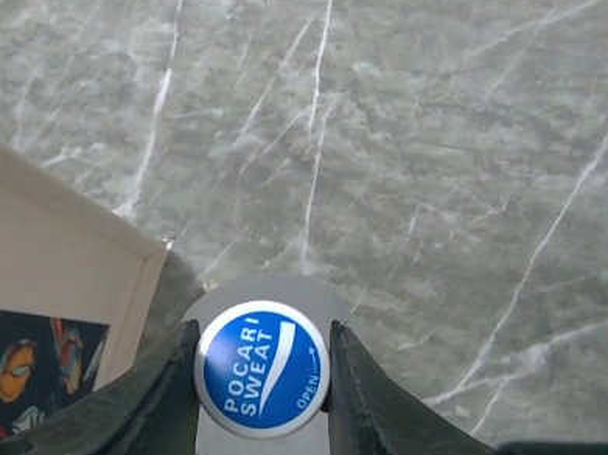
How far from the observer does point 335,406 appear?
0.120m

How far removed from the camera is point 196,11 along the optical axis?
0.413m

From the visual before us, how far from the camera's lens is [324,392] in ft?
0.413

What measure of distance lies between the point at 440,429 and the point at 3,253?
17.4 centimetres

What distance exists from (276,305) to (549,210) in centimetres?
29.8

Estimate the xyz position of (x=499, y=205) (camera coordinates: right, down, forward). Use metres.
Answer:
(0.121, -0.013, 0.382)

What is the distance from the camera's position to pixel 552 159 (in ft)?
1.274

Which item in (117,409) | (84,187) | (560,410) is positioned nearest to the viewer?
(117,409)

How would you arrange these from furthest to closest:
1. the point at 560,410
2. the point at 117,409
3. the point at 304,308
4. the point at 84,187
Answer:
1. the point at 84,187
2. the point at 560,410
3. the point at 304,308
4. the point at 117,409

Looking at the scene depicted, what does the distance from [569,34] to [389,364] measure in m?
0.244

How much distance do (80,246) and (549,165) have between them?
28.3 centimetres

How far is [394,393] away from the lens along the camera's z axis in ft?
0.322

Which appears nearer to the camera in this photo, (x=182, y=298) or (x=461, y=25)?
(x=182, y=298)

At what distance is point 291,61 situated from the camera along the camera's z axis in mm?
405

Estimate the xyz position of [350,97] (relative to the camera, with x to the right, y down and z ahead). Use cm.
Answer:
(3.0, -8.3, 39.9)

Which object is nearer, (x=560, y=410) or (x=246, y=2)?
(x=560, y=410)

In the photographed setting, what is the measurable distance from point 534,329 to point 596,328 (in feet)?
0.121

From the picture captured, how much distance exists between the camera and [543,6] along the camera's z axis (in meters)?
0.411

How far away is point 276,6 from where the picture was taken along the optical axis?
1.356 ft

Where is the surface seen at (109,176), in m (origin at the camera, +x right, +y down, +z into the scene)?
(-0.124, -0.033, 0.388)

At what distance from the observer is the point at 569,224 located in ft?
1.243

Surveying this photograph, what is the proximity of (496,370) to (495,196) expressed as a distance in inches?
4.19

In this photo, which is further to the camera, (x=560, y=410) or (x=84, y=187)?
(x=84, y=187)
